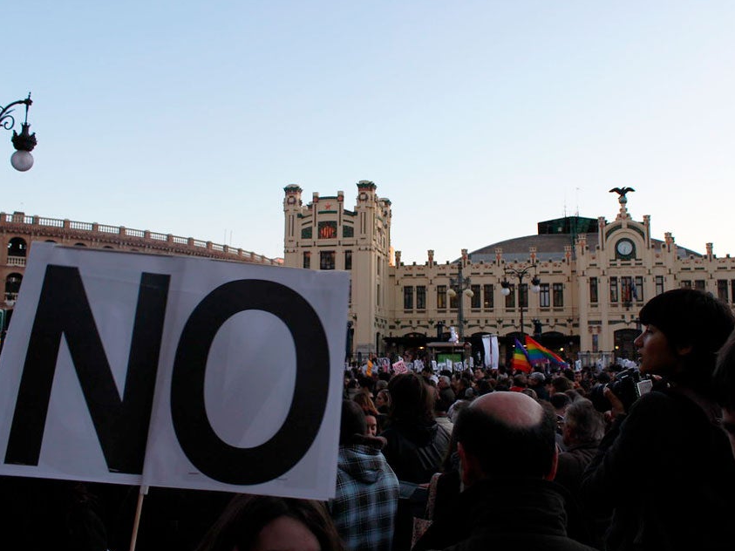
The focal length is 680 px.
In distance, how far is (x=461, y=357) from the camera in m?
28.8

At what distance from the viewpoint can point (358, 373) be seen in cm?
2051

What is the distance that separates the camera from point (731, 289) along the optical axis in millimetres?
54378

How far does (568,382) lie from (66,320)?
906 centimetres

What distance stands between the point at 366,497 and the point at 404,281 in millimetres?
56200

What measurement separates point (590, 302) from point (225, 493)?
5413cm

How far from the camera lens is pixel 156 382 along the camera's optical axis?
2.90m

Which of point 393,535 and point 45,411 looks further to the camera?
point 393,535

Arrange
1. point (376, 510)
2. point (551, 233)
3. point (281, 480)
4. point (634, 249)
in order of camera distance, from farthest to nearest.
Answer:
point (551, 233) > point (634, 249) > point (376, 510) > point (281, 480)

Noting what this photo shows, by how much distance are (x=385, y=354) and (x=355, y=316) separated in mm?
5661

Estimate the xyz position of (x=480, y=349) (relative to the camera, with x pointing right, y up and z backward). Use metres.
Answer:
(6.88, -4.47, -40.88)

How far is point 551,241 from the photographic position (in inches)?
2718

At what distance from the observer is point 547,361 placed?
23.4 meters

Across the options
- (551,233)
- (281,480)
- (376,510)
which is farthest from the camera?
(551,233)

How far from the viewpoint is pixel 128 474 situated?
2839 millimetres

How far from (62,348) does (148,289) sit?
0.43 m

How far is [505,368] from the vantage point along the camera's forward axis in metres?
22.6

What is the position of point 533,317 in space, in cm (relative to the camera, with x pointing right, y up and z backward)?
(1390, -355, -5638)

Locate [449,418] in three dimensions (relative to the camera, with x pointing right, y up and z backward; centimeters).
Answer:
(85, -147, -698)

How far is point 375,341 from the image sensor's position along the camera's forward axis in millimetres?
54399

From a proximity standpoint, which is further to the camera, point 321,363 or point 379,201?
point 379,201

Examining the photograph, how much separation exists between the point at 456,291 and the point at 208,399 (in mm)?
28643

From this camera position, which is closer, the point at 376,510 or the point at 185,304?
the point at 185,304
